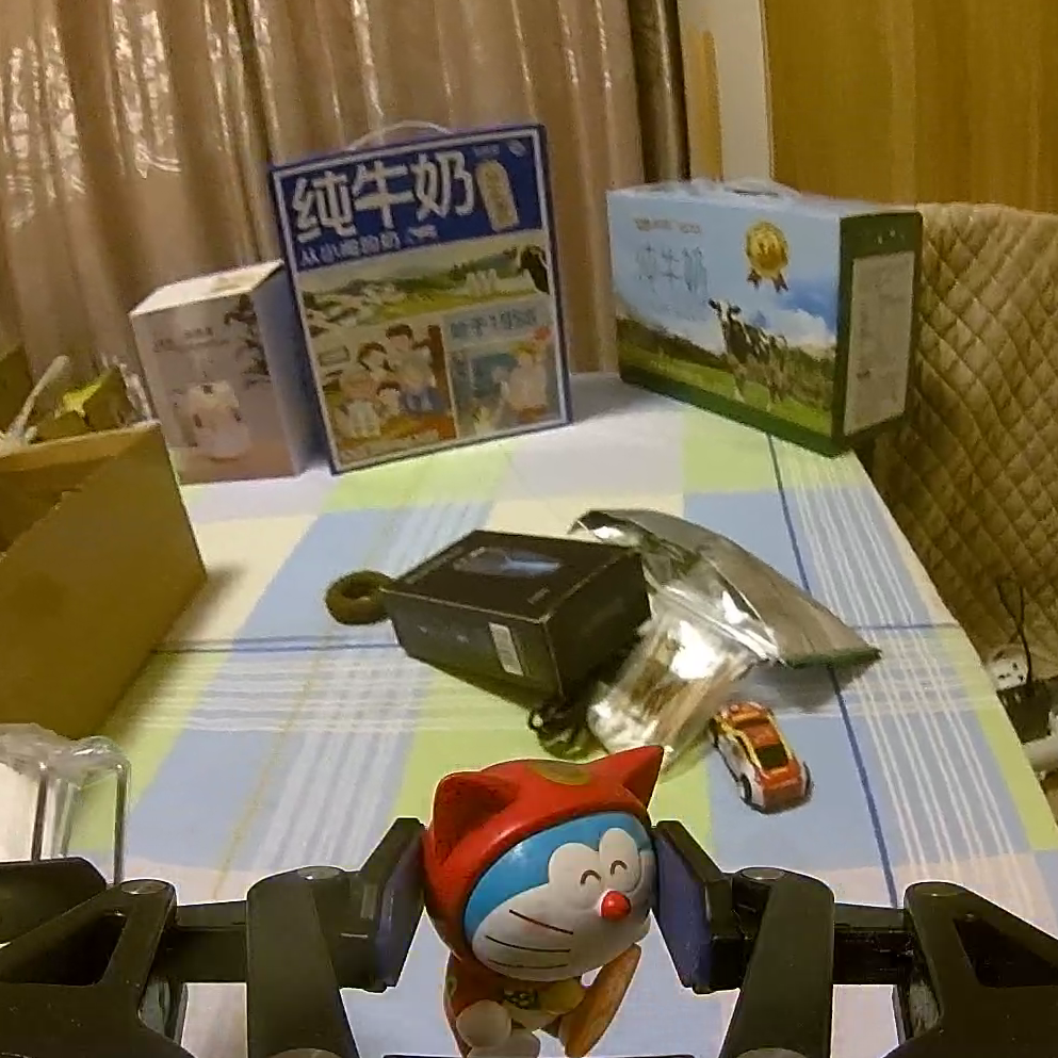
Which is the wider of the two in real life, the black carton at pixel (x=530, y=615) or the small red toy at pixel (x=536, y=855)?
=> the black carton
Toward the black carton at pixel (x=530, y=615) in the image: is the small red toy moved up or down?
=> up
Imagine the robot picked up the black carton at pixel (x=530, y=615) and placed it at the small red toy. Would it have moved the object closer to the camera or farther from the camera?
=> closer
